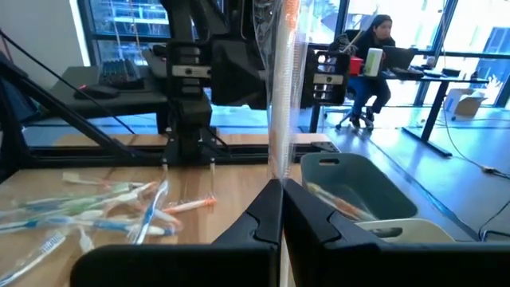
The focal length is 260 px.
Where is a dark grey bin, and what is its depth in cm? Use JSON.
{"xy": [344, 172], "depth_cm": 55.0}
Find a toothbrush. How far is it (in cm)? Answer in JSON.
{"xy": [53, 242], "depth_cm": 36.4}
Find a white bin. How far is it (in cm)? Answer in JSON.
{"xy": [422, 231], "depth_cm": 36.0}
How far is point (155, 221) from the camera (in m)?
0.420
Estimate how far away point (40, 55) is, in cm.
278.7
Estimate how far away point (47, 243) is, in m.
0.361
